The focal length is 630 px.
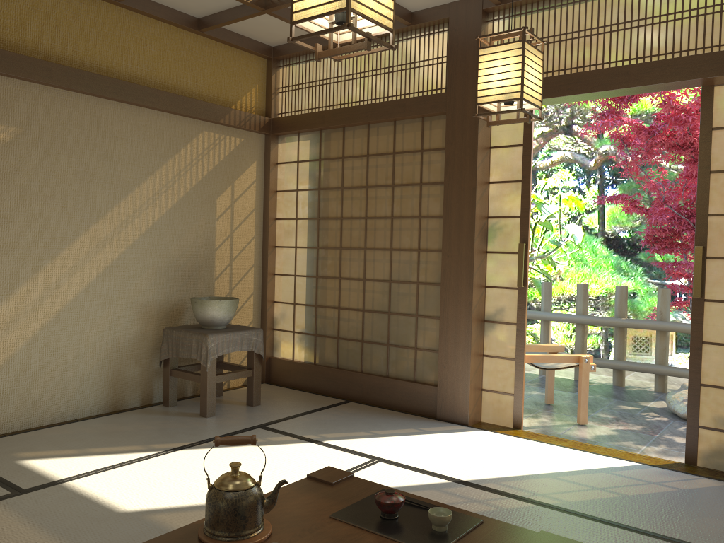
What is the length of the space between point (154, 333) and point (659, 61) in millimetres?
3897

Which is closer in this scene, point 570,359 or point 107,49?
point 107,49

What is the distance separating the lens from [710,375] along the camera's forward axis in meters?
3.67

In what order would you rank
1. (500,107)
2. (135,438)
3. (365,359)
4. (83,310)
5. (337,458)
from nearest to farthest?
(500,107) → (337,458) → (135,438) → (83,310) → (365,359)

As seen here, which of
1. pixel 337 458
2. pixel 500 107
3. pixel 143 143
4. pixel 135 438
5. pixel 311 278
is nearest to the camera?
pixel 500 107

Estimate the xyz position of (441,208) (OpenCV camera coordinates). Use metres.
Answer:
(0.59, -0.46, 4.63)

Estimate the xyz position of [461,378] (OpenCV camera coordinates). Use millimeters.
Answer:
(703, 759, 4440)

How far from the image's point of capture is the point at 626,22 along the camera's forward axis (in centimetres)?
383

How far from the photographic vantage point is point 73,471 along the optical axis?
3299mm

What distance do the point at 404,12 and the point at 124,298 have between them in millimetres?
2926

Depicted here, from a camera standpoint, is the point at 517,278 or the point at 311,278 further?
the point at 311,278

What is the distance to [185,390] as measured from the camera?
5049mm

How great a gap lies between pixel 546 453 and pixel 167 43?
3.98m

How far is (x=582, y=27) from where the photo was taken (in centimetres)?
400

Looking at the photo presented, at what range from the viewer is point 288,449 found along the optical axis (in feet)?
12.4

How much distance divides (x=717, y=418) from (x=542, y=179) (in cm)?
684

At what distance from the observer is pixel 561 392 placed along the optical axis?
20.0 ft

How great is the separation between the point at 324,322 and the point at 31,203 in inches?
94.0

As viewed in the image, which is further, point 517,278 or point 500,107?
point 517,278

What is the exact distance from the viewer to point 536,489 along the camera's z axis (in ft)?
10.6

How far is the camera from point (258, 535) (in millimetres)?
1856

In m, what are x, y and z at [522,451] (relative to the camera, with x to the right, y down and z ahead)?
(0.99, 1.11, 3.85)

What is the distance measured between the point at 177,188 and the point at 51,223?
1.03 metres
